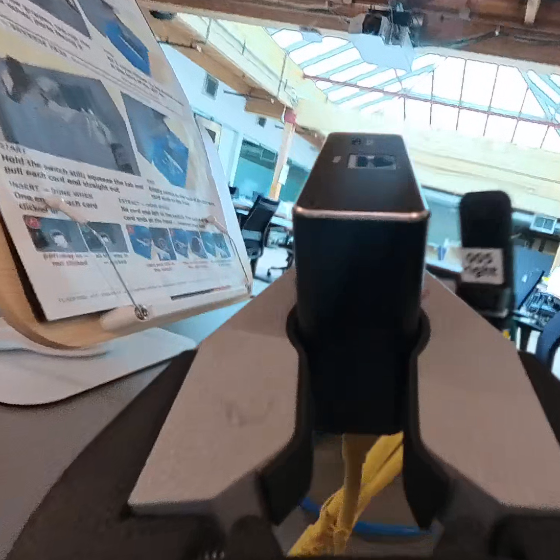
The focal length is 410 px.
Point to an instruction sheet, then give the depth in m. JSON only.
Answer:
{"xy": [45, 154], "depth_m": 0.321}

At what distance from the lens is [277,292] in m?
0.12

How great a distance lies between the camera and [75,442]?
1.033ft

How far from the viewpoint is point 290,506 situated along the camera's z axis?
74 mm

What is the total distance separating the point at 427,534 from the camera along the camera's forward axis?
266 mm

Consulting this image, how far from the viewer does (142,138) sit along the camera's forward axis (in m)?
0.43

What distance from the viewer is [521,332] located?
194.7 centimetres

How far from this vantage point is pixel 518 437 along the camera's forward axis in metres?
0.06

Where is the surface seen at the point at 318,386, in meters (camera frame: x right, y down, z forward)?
(0.010, 0.027, 0.099)

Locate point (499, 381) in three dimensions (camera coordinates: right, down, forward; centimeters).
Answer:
(4.6, 2.2, 7.6)

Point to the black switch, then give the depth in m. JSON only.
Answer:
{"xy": [359, 271], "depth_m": 0.083}

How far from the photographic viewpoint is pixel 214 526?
64 millimetres
